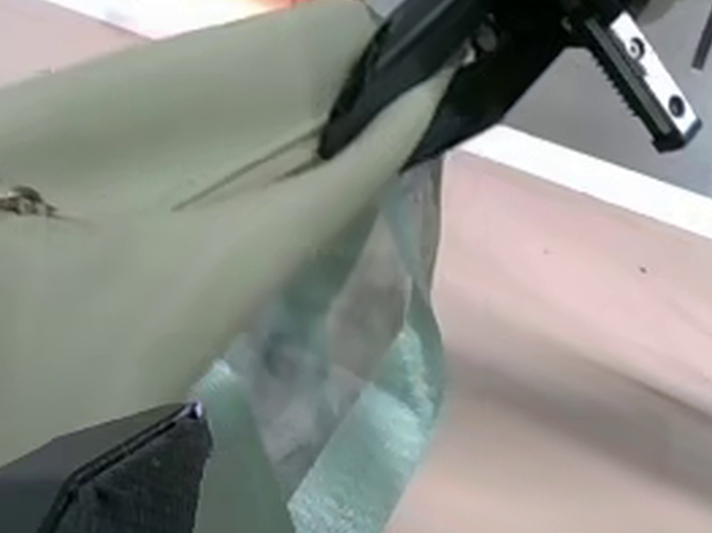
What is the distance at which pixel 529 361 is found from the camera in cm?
48.1

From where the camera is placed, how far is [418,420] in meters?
0.289

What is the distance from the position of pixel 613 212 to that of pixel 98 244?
55.5 cm

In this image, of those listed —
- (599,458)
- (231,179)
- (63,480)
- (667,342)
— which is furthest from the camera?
(667,342)

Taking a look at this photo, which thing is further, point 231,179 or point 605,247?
point 605,247

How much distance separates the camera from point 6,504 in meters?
0.076

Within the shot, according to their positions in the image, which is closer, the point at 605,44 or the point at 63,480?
the point at 63,480

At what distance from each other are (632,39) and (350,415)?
117 mm

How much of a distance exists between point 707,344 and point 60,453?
500mm

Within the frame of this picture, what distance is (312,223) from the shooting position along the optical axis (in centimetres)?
22.1

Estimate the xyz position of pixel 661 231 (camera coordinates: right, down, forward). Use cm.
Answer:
(20.2, -2.3, 69.2)

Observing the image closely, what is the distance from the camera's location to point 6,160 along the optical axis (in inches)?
8.16

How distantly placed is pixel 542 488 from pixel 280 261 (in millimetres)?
221

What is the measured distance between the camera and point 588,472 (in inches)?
16.21

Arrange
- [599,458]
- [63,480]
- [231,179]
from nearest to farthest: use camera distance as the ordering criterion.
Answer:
1. [63,480]
2. [231,179]
3. [599,458]

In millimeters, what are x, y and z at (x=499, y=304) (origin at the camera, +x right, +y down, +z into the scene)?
(72, 19, 526)

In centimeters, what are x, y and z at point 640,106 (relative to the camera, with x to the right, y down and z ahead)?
(7.2, -4.0, 26.8)

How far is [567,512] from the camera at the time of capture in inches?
15.15

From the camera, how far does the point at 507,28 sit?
0.921 ft

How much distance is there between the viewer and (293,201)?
0.725 feet

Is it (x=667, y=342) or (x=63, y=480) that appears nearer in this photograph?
(x=63, y=480)

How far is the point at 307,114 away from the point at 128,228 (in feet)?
0.197

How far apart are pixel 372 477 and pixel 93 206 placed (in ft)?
0.341
